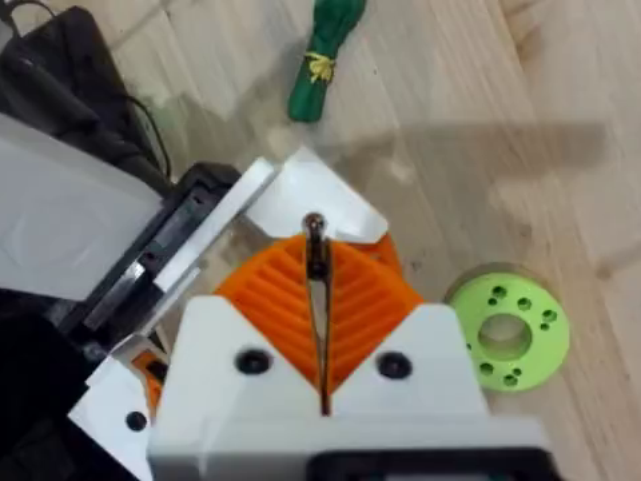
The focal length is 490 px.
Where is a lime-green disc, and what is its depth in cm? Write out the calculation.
Pixel: (512, 315)
Opposite edges: (493, 273), (537, 385)
Apparent size = √((537 − 493)² + (385 − 273)²) = 120 px
Physical size ≈ 9.1 cm
Distance from the camera = focal length × physical size / apparent size = 490 × 9.1 / 120 = 37.2 cm
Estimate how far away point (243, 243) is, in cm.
40.3
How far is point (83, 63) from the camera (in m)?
0.404
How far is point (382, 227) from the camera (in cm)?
21.1
